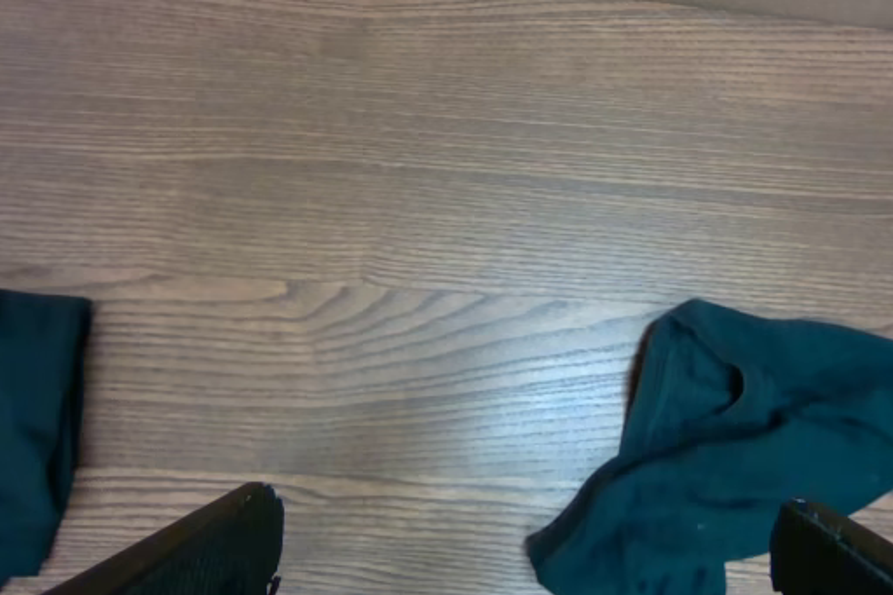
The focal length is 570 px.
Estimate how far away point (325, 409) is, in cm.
36.0
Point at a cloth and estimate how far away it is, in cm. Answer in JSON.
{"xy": [28, 325], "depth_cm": 31.6}
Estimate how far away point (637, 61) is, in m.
0.444
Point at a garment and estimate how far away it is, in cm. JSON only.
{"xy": [792, 409], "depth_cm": 37.9}
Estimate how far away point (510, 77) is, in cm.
42.9
